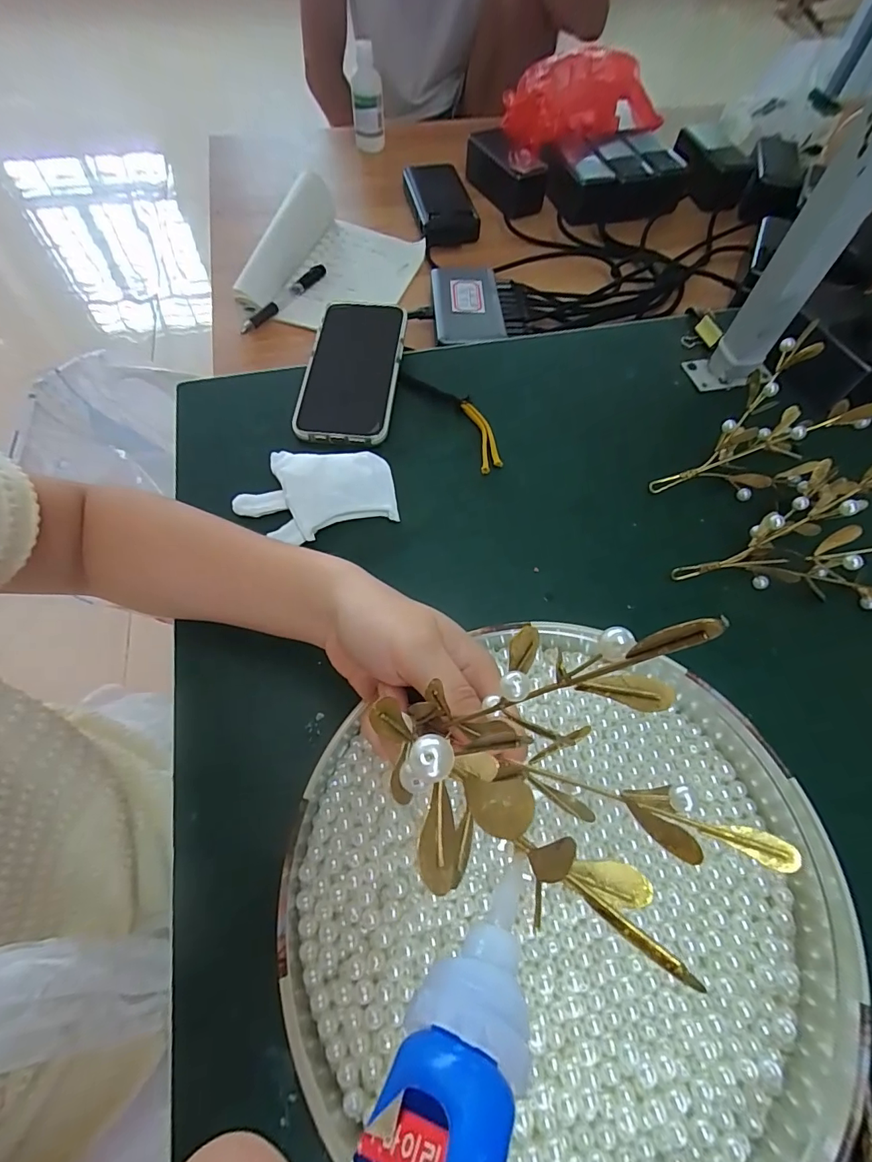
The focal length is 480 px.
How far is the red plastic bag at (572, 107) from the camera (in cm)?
69.7
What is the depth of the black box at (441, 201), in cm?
63.8
